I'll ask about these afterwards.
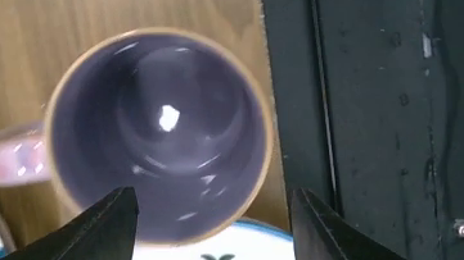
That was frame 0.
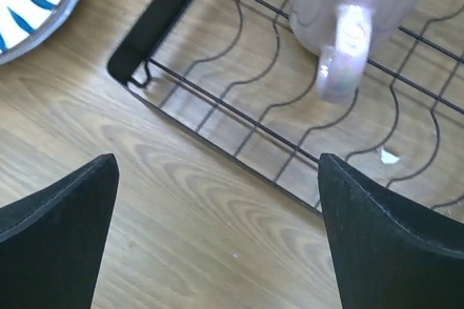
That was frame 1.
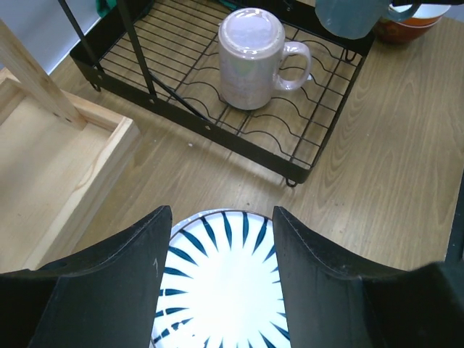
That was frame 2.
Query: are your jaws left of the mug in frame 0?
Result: No.
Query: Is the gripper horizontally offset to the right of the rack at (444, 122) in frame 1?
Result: No.
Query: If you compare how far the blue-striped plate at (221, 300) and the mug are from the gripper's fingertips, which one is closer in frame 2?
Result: The blue-striped plate.
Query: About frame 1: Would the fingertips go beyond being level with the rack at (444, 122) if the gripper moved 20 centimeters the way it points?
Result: Yes.
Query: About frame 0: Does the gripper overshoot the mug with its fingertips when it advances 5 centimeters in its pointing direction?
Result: No.
